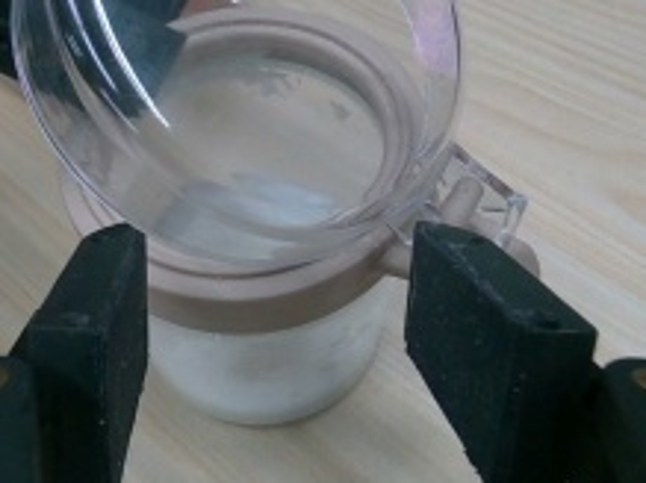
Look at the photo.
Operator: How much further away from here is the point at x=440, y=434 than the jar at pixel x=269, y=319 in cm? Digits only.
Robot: 6.6
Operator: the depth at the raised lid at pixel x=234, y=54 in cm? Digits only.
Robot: 13.5
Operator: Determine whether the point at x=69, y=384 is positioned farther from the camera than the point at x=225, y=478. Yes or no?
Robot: no
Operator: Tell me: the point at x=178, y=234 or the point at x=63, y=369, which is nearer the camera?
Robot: point at x=63, y=369
